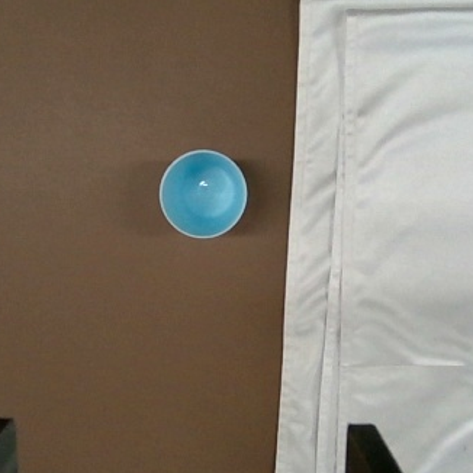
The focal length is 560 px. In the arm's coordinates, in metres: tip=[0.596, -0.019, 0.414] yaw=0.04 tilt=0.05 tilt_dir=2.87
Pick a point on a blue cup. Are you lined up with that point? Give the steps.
Blue cup: at (202, 190)
Spot straight below the gripper: (229, 268)
Error right in the picture: about -0.026 m
Error up in the picture: about 0.080 m
Picture right, in the arm's axes = (cos(yaw), sin(yaw)) = (cos(0.04), sin(0.04)) = (0.999, 0.040)
Picture up, in the arm's axes = (-sin(yaw), cos(yaw)) = (-0.040, 0.999)
Move = error right * picture right + error up * picture up = -0.026 * (0.999, 0.040) + 0.080 * (-0.040, 0.999) = (-0.029, 0.079) m
New position = tip + move = (0.596, -0.019) + (-0.029, 0.079) = (0.567, 0.060) m
Distance to move = sqrt((-0.029)^2 + 0.079^2) = 0.084 m
Lined up (within 0.02 m)? 0.084 >= 0.02, so no
